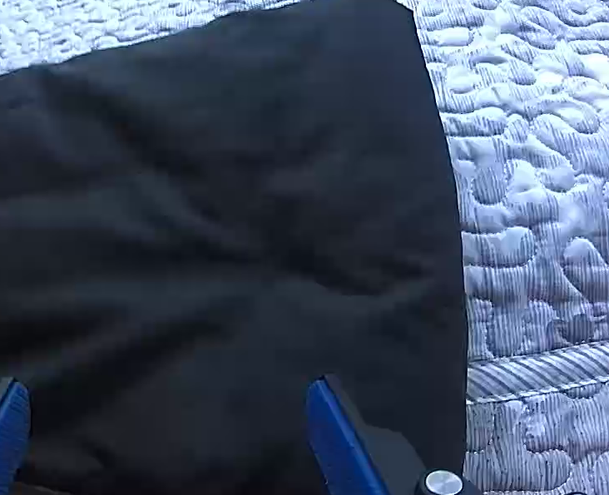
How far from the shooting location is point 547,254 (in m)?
0.211

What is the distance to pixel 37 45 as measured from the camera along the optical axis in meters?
0.399

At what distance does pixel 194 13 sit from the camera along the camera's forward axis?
1.193 feet

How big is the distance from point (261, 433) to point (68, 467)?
71 millimetres

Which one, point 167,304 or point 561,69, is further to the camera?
point 561,69

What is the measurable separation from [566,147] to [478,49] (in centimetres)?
8.3

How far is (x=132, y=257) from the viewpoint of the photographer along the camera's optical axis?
184 mm

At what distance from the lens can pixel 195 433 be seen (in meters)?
0.152

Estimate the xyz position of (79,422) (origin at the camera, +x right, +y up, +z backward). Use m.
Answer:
(-0.076, -0.063, -0.159)

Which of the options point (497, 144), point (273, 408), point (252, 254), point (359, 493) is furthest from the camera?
point (497, 144)

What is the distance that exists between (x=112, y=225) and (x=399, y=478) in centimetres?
15.0

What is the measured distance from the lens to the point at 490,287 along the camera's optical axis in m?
0.213

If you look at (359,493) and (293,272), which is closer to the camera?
(359,493)

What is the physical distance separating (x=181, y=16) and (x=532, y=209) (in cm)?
29.7

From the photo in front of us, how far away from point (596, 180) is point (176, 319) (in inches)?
7.97

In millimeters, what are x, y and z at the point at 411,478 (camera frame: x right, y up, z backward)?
(21, -40, -84)

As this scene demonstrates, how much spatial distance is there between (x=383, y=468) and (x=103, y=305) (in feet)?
0.413

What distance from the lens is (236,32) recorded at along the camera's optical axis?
0.238 m

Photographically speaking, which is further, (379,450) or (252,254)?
(252,254)

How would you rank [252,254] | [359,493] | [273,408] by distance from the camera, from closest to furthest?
[359,493]
[273,408]
[252,254]

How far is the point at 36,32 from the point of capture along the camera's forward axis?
416mm

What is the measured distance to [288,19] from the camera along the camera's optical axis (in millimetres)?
238

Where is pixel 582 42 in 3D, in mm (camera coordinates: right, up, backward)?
(181, 121, -264)
